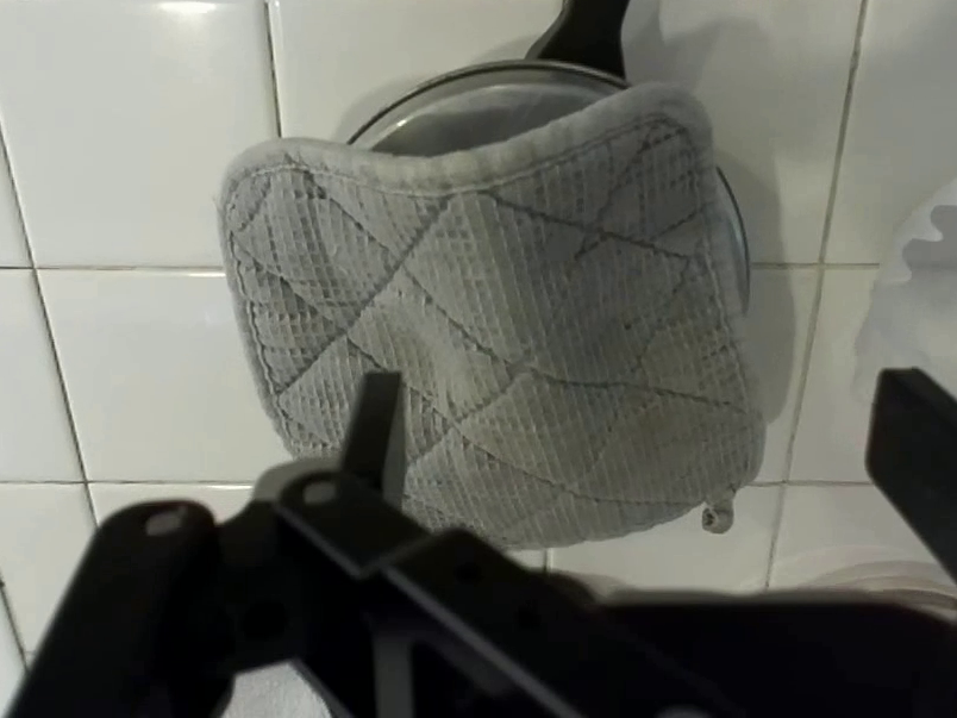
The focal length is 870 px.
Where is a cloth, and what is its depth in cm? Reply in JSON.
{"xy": [507, 269], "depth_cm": 23.6}
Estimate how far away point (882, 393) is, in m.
0.156
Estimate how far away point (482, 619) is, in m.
0.084
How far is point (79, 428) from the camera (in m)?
0.405
